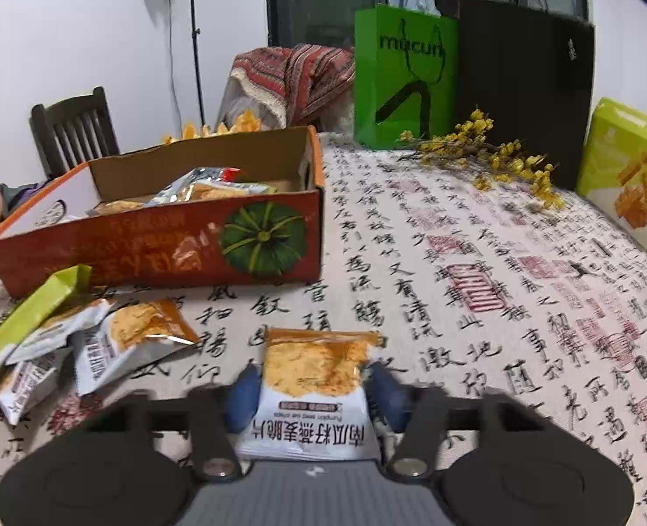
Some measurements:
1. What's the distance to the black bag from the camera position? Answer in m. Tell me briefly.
The black bag sits 0.414 metres from the camera.
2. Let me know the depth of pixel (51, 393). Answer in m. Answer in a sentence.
The estimated depth of pixel (51, 393) from the camera is 0.142 metres.
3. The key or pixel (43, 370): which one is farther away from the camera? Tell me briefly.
I can't spot any key.
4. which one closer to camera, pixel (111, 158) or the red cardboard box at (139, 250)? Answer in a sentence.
Measured from the camera, the closer of pixel (111, 158) and the red cardboard box at (139, 250) is the red cardboard box at (139, 250).
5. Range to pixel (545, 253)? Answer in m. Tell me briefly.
Pixel (545, 253) is at a depth of 0.275 metres.
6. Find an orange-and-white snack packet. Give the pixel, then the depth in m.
(315, 373), 0.126 metres
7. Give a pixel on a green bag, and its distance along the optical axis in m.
(403, 70), 0.476 metres
